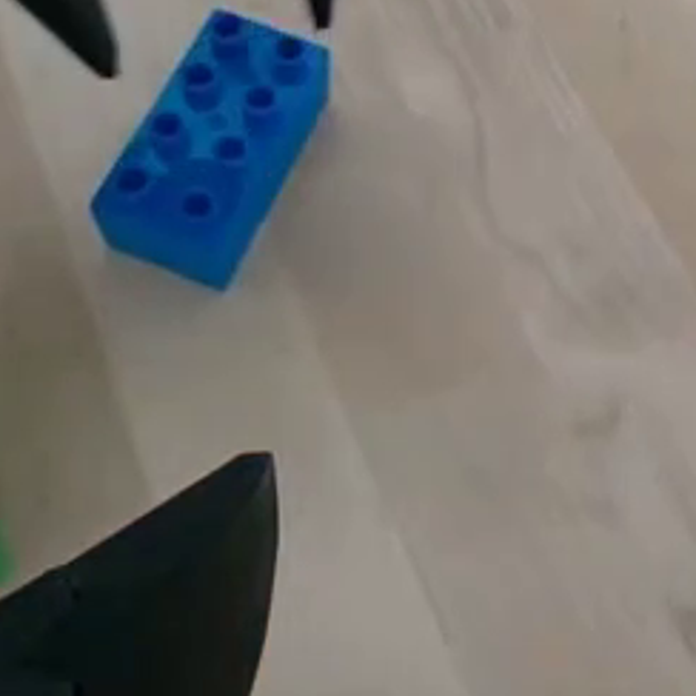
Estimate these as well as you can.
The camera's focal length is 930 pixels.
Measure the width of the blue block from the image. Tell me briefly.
Width-wise, the blue block comes in at 3.4 centimeters.

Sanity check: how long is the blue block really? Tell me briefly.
The length of the blue block is about 6.2 centimeters.

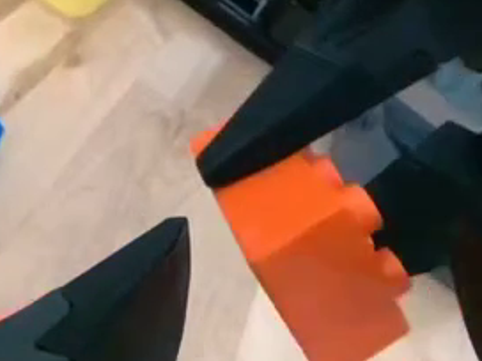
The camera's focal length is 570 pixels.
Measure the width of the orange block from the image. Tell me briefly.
Width-wise, the orange block comes in at 1.9 centimeters.

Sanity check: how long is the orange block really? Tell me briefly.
The length of the orange block is about 4.0 centimeters.

